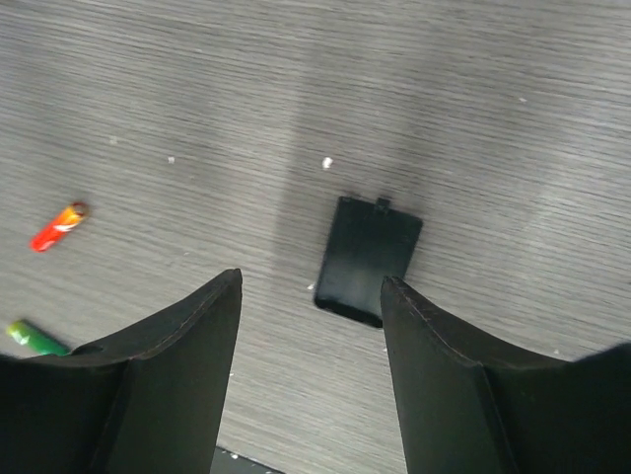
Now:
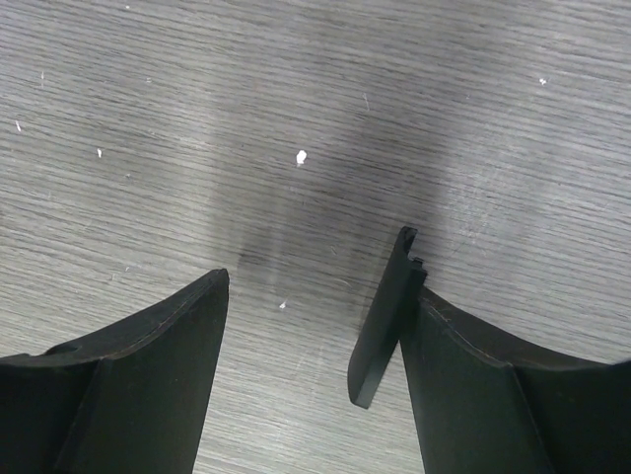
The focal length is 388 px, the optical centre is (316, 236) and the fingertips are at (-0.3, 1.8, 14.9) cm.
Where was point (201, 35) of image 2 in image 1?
[252, 69]
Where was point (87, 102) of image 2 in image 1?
[164, 121]
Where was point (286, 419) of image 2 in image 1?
[311, 389]
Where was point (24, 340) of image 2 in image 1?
[103, 312]
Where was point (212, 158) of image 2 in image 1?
[257, 163]
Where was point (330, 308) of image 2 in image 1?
[350, 290]
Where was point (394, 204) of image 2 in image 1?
[402, 201]
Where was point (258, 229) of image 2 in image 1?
[292, 221]
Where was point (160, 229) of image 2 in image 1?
[213, 221]
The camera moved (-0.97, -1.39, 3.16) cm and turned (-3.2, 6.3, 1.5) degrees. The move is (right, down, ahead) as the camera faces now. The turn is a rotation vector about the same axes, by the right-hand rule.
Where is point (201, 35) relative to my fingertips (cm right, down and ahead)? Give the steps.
Same point in image 1: (252, 69)
Lens distortion: small
Without the rotation = (252, 69) rotated by (3.2, -6.3, -1.5) degrees = (200, 40)
Shift in y = 40 - 35 = 5 px, too small to triangulate
Depth by eye ≈ 13.0 cm
Right of the camera = (x - centre x) * depth / focal length = (201 - 316) * 13.0 / 388 = -3.9 cm
Down from the camera = (y - centre y) * depth / focal length = (35 - 236) * 13.0 / 388 = -6.7 cm
Offset = (right, down, depth) - fingertips = (-3.9, -6.7, 13.0) - (-0.3, 1.8, 14.9) = (-3.6, -8.5, -1.9) cm
Between the fingers? no
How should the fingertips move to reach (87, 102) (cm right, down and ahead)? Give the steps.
Same point in image 1: (164, 121)
Lens distortion: too large to triangulate
Depth by eye ≈ 14.4 cm
Right of the camera ≈ -8.7 cm
Down from the camera ≈ -5.1 cm
Offset = (right, down, depth) - fingertips = (-8.7, -5.1, 14.4) - (-0.3, 1.8, 14.9) = (-8.4, -6.9, -0.5) cm
Between the fingers? no
